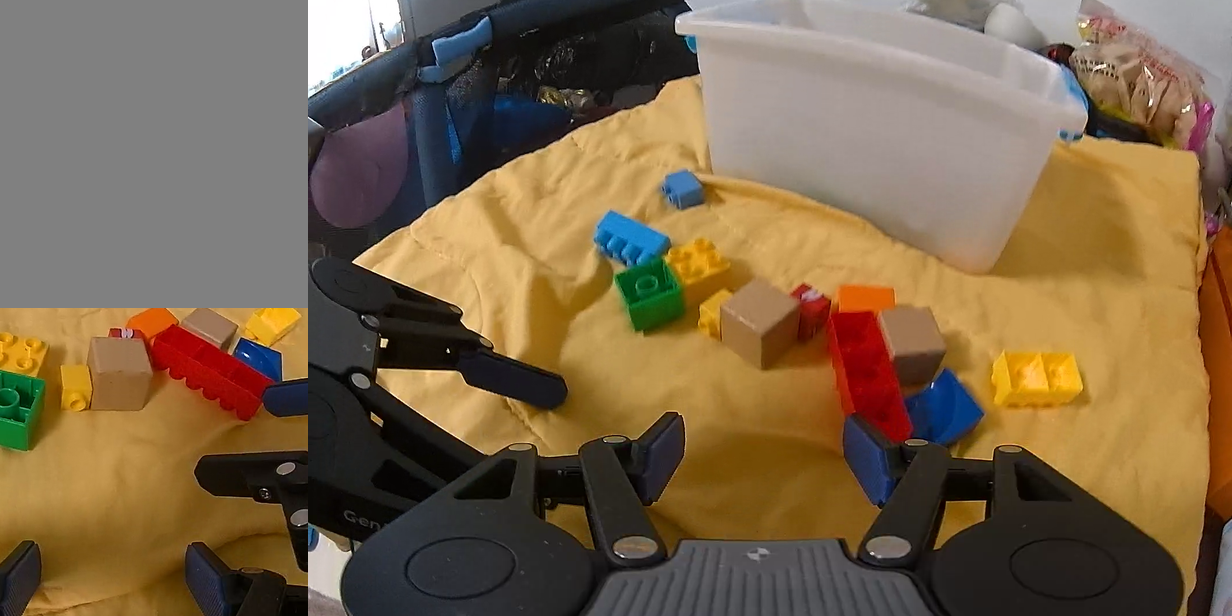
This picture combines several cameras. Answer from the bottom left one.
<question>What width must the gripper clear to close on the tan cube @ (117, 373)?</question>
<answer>3.0 cm</answer>
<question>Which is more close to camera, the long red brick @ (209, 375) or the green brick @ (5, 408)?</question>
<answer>the green brick</answer>
